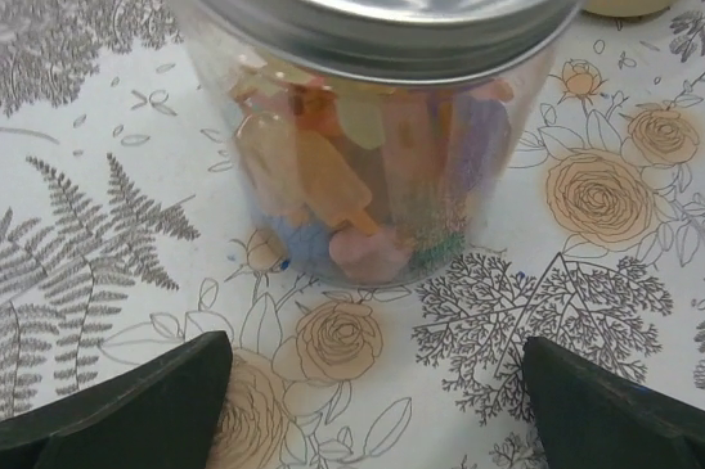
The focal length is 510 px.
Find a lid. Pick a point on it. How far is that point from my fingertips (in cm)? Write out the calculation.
Where the fingertips would meet: pixel (376, 348), depth ≈ 14.9 cm
Lid: pixel (400, 28), depth ≈ 7.5 cm
Ahead = object depth − fingertip depth = 7.5 − 14.9 = -7.4 cm
Right of the fingertips ≈ 0.4 cm
Down from the fingertips ≈ -5.6 cm
Distance = √(ahead² + right² + down²) = √((-7.4)² + 0.4² + (-5.6)²) = 9.3 cm
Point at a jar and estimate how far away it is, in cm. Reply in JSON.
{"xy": [375, 95], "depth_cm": 8.7}
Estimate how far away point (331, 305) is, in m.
0.160
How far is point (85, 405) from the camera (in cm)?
9.0
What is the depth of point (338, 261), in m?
0.149
